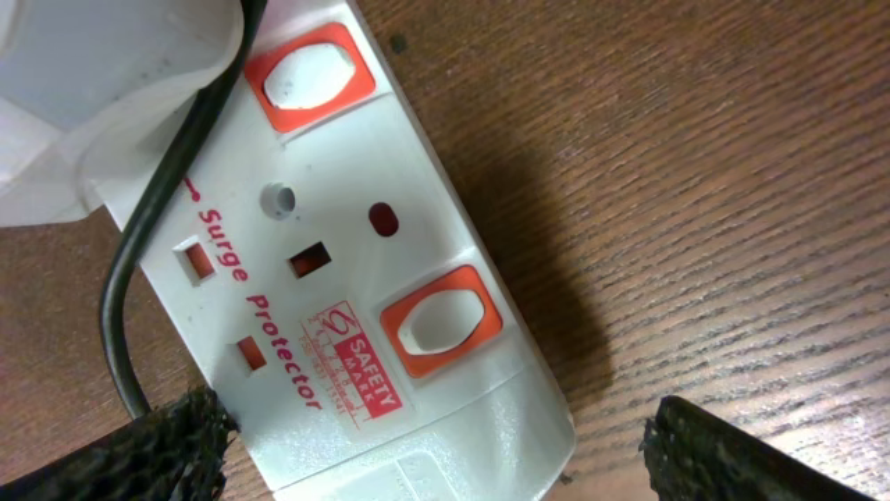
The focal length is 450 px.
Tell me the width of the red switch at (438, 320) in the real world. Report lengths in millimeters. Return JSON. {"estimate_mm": 22}
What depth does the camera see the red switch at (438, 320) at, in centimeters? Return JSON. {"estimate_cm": 8.9}
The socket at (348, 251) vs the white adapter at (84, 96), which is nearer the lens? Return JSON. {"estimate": "white adapter"}
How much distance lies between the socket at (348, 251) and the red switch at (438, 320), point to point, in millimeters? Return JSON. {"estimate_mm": 22}
